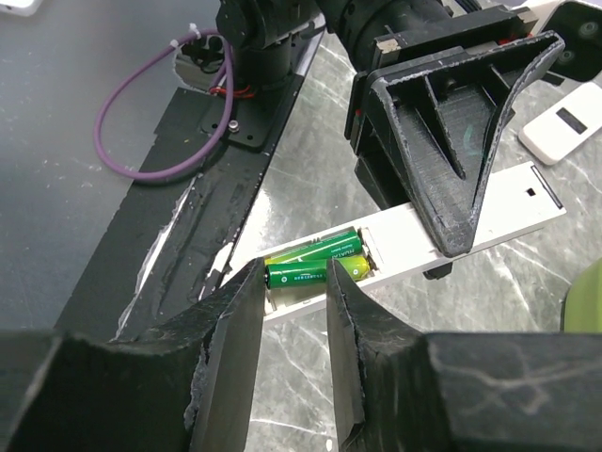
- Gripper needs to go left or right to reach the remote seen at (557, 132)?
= right
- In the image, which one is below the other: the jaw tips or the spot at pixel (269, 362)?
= the spot at pixel (269, 362)
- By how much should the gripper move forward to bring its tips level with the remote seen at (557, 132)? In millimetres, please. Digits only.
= 271
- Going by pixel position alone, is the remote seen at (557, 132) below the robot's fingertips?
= no
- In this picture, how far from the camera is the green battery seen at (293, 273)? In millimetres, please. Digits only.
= 149
